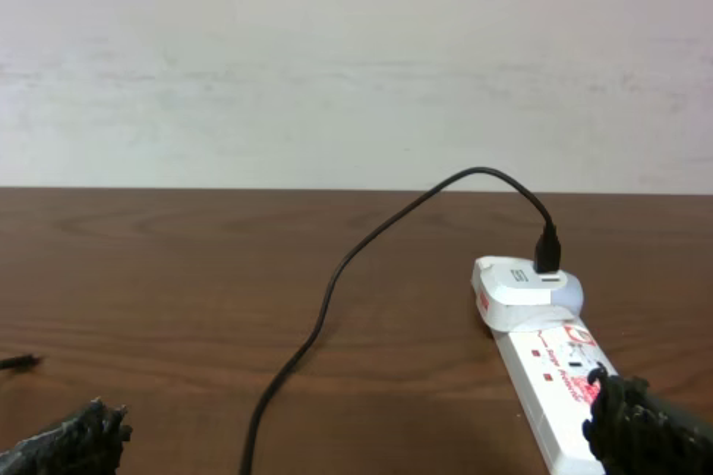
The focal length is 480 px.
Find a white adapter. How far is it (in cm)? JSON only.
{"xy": [529, 302], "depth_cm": 32.4}
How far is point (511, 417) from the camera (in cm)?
30.4
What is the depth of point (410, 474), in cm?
26.9
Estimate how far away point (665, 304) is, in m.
0.406
